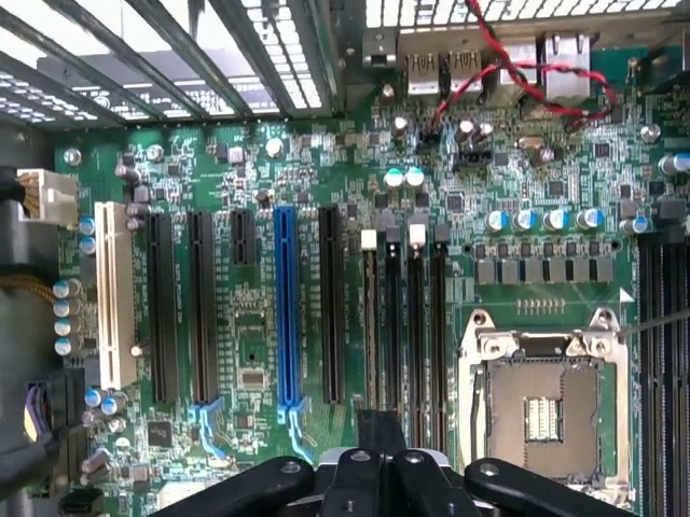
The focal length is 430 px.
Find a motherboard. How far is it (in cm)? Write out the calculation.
Location: (274, 279)
Edges: (56, 286), (655, 281)
Span in the image = √((655 − 56)² + (286 − 281)²) = 599 px
True span ≈ 27.7 cm
Distance = focal length × true span / span in the image = 430 × 27.7 / 599 = 19.9 cm
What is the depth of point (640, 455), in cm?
19.4
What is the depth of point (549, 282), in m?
0.194
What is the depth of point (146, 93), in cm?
16.9
